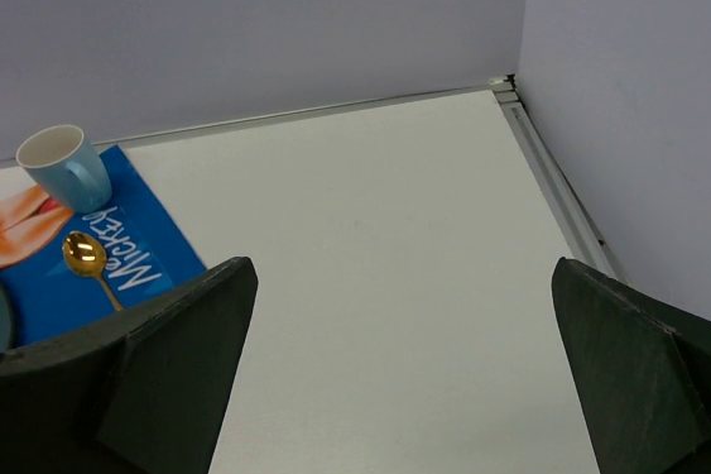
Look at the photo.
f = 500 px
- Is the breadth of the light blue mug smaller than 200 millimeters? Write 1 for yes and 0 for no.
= 1
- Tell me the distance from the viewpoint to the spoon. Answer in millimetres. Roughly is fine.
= 606
